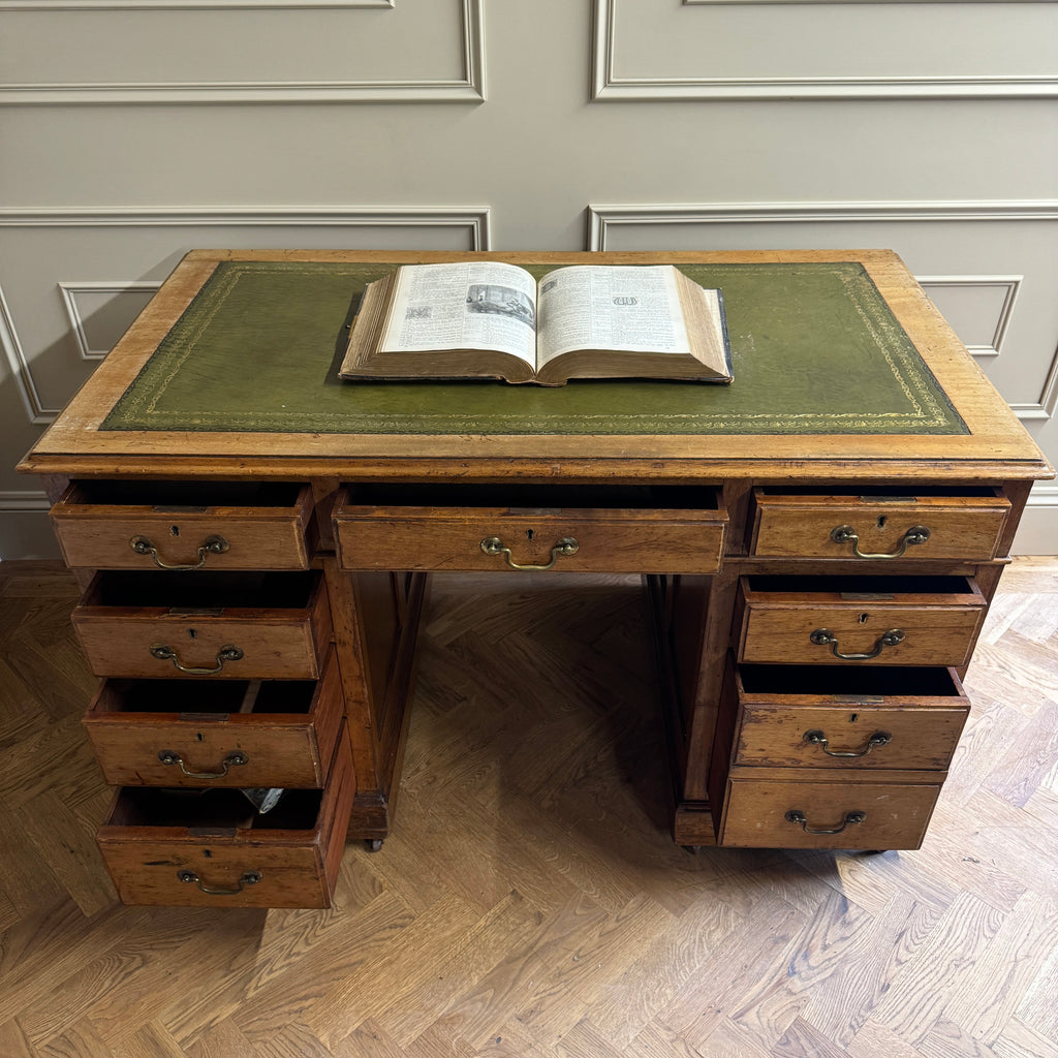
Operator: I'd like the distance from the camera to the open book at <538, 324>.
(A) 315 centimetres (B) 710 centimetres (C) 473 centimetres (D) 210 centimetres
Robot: (D)
